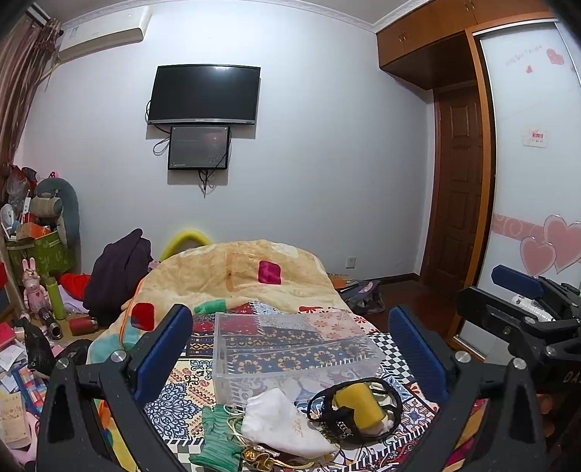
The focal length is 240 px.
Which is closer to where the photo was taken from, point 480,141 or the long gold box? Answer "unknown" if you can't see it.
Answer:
unknown
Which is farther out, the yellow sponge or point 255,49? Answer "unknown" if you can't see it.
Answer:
point 255,49
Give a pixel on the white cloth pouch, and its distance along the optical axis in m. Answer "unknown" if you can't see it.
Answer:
283,422, 0.203 m
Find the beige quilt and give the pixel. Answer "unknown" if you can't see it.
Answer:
245,271
